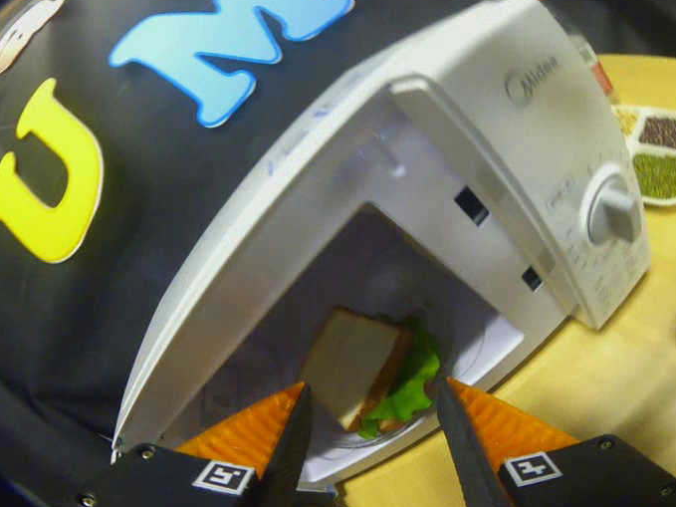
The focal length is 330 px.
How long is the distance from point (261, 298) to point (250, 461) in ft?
0.248

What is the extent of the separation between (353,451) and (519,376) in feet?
0.577

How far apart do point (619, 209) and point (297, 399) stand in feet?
0.585

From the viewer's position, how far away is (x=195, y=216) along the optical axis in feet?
1.504

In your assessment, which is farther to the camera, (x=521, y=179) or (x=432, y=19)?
(x=432, y=19)

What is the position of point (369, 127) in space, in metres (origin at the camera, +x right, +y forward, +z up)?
(0.011, 0.108, 0.052)

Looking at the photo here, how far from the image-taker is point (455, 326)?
266 mm

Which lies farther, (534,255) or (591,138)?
(534,255)

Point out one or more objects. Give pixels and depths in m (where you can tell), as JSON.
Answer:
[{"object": "open microwave oven", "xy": [524, 138], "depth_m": 0.092}, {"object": "sandwich", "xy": [364, 368]}]

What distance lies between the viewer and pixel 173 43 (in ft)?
1.109

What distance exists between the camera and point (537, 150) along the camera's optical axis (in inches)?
3.71

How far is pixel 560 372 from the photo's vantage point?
0.198 m

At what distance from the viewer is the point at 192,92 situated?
385 millimetres

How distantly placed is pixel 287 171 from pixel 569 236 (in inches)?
5.03

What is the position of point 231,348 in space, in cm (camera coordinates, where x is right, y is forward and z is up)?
(-5.2, 14.1, -5.1)

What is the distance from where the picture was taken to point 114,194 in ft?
1.361

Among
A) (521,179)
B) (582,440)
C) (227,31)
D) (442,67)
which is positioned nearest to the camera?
(442,67)

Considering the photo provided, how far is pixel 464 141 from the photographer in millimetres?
99
